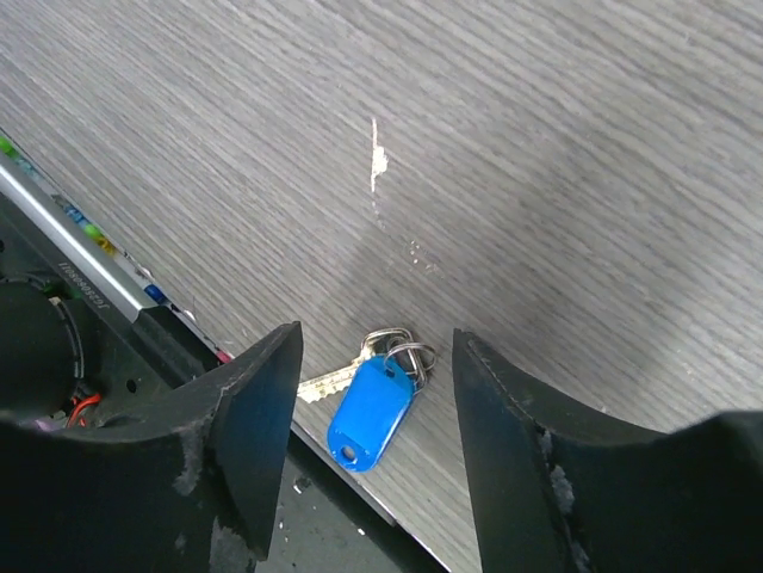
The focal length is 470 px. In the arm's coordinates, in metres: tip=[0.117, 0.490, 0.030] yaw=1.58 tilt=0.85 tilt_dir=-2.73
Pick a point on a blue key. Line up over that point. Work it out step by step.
Blue key: pixel (377, 400)
Spot straight below the gripper: (390, 335)
Offset right in the image ≈ -0.001 m
Offset up in the image ≈ -0.021 m
Image right, in the arm's axes = (cos(yaw), sin(yaw)) = (cos(1.58), sin(1.58)) = (-0.009, 1.000)
Image up, in the arm's axes = (-sin(yaw), cos(yaw)) = (-1.000, -0.009)
Move = offset right × image right + offset up × image up = -0.001 × (-0.009, 1.000) + (-0.021) × (-1.000, -0.009) = (0.021, -0.001) m
New position = tip + move = (0.117, 0.490) + (0.021, -0.001) = (0.138, 0.489) m
Distance to move = √(0.021² + (-0.001)²) = 0.021 m
Lined up before moving (within 0.02 m)? 0.021 ≥ 0.02, so no
